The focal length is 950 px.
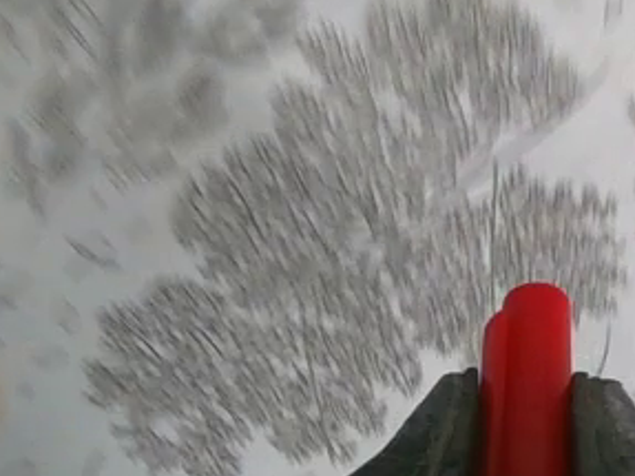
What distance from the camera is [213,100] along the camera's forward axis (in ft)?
0.81

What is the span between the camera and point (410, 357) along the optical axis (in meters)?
0.26

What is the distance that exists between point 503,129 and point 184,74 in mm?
79

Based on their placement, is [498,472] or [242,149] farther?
[242,149]

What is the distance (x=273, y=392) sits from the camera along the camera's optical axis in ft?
0.86

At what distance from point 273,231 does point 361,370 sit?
0.144 ft

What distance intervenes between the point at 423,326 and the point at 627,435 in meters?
0.15

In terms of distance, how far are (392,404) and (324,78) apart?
8.8 centimetres

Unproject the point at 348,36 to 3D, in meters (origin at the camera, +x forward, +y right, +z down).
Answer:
(0.240, 0.008, -0.049)

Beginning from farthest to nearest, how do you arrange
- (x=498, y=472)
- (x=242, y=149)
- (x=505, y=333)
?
1. (x=242, y=149)
2. (x=505, y=333)
3. (x=498, y=472)

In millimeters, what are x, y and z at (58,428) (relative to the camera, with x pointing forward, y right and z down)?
(270, -66, 50)

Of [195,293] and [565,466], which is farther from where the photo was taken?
[195,293]

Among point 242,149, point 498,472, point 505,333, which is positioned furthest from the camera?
point 242,149

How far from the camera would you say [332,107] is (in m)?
0.24

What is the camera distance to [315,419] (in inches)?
10.38

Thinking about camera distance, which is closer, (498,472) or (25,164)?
(498,472)

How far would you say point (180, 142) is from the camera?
0.821 feet

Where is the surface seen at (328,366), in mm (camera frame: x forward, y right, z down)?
(260, 4, 34)

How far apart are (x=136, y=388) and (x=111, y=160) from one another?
0.06m

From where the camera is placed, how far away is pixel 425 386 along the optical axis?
259 mm

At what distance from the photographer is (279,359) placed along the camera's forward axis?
26.1 centimetres

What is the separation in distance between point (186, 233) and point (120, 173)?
21mm

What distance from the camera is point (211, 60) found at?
0.804ft
